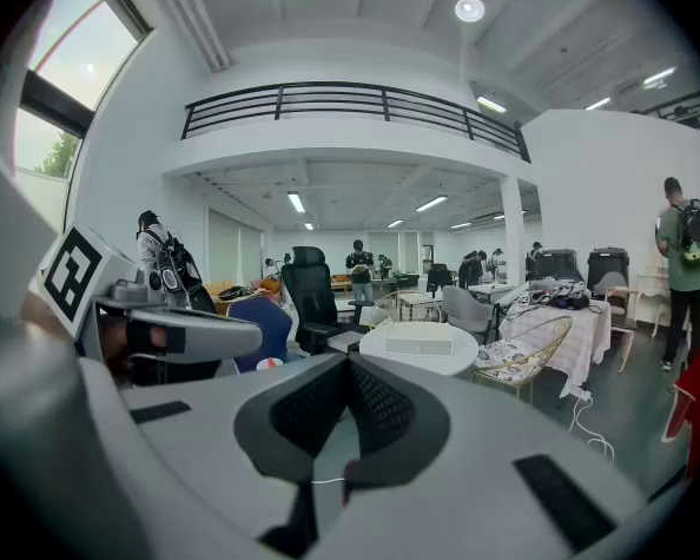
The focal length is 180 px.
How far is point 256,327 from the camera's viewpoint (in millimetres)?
141

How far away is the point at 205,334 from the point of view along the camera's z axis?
0.345 feet

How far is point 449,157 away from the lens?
6.387 ft

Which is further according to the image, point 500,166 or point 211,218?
point 211,218

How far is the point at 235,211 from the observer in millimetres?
3795

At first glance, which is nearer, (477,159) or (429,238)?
(477,159)

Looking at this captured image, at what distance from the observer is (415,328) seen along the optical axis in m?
0.699

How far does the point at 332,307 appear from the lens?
1.585 meters

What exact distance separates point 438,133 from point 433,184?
5.384ft

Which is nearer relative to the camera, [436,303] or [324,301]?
[324,301]

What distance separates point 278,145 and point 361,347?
7.410 ft

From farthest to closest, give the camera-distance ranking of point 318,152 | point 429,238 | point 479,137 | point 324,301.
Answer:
1. point 429,238
2. point 479,137
3. point 318,152
4. point 324,301

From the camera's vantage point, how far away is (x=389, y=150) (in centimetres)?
184.9

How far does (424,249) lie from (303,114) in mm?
5119

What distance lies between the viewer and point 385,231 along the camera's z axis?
5.562m

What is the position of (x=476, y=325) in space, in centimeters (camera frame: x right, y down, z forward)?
(102.0, 38.5, 124.7)

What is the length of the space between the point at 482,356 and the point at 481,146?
3085 mm

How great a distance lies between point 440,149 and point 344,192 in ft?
7.959

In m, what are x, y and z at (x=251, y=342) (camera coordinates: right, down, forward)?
(-0.081, 0.052, 0.133)

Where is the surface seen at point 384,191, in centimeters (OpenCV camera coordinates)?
(82.6, -209.3, 388.0)

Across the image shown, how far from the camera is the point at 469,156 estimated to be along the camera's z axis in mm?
1979

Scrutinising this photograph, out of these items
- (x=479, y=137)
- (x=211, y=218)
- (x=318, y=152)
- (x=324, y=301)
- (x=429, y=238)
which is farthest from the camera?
(x=429, y=238)

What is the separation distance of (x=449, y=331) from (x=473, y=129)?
367.2 cm
